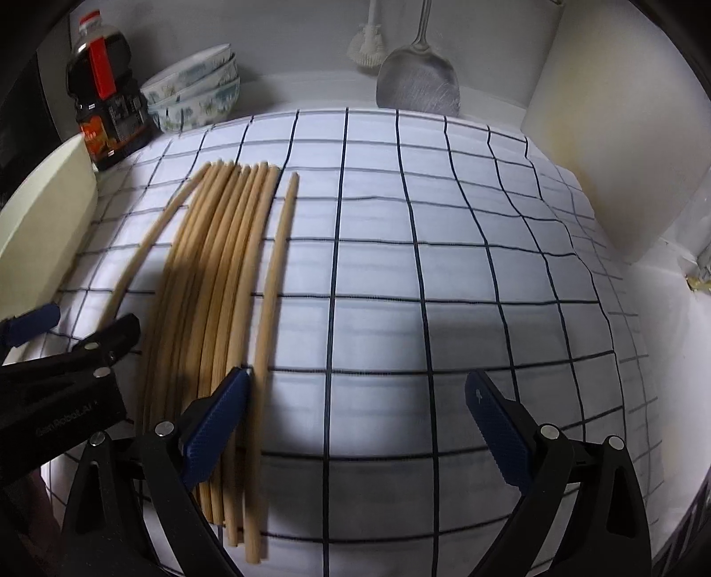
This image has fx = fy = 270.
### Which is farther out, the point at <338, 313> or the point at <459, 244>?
the point at <459, 244>

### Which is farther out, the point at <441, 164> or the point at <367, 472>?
the point at <441, 164>

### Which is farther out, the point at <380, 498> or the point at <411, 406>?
the point at <411, 406>

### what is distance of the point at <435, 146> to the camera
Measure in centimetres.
21.1 centimetres

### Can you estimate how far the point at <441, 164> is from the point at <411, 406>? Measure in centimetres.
19.4 centimetres

